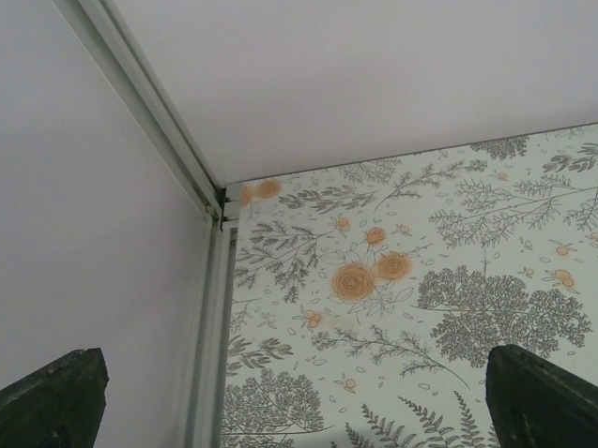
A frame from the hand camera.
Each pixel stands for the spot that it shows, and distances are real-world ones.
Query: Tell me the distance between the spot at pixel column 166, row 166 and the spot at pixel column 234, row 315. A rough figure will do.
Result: 18 cm
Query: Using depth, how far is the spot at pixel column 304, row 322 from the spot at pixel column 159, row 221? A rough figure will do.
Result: 18 cm
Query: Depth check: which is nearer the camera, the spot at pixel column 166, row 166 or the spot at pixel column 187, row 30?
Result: The spot at pixel column 187, row 30
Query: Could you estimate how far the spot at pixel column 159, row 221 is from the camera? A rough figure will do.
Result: 42 cm
